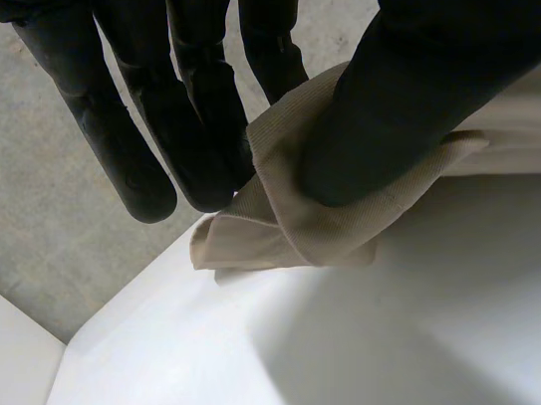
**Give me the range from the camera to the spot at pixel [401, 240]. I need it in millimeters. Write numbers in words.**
Three hundred millimetres

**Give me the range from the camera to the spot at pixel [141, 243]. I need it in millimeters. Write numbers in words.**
Seven hundred sixteen millimetres

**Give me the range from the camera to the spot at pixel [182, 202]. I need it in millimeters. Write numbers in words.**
Seven hundred twenty-six millimetres

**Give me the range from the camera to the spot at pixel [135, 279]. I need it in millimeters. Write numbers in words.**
Seven hundred eight millimetres

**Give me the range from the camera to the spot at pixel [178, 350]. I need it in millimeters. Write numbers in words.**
Three hundred eighty-two millimetres

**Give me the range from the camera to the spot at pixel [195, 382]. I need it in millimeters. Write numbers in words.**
Three hundred twenty millimetres

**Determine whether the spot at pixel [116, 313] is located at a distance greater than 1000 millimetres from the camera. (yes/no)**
No

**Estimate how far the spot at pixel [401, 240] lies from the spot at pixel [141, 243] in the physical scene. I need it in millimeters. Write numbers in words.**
Five hundred thirty-eight millimetres

